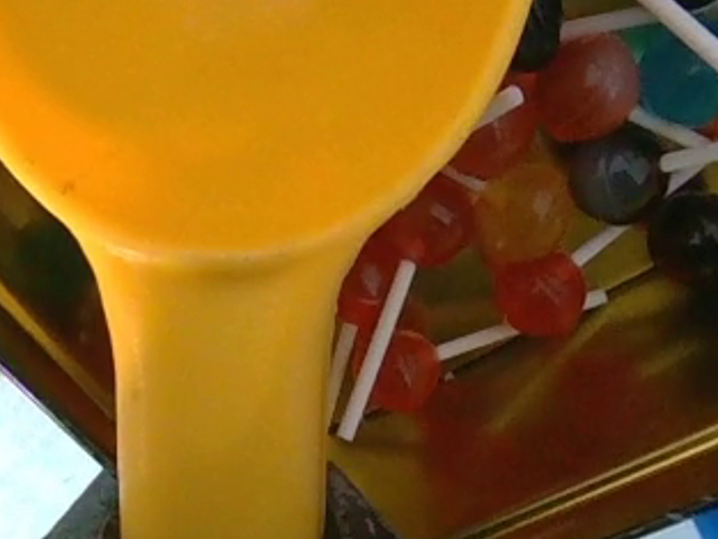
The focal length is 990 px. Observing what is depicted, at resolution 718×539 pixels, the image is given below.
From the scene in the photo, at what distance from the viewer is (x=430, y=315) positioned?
166 mm

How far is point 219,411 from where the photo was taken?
98 millimetres

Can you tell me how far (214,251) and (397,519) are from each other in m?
0.072

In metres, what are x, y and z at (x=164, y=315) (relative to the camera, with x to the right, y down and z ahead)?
(-0.019, 0.004, 0.095)

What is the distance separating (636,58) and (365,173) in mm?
61

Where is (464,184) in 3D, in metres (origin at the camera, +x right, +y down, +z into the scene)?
(0.015, -0.012, 0.150)

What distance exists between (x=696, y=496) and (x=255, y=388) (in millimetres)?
65

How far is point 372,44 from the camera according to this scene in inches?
3.79

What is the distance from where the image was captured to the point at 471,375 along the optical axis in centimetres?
16.7

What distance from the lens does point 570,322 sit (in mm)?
160

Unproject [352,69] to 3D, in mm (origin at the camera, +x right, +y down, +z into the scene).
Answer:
(-1, -19, 96)

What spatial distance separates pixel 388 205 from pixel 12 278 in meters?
0.050

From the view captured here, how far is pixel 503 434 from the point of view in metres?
0.154

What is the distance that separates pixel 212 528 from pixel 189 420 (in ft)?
0.039

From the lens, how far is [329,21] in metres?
0.096

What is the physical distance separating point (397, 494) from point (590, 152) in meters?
0.058

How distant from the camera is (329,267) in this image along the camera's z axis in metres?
0.097

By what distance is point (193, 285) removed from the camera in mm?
95
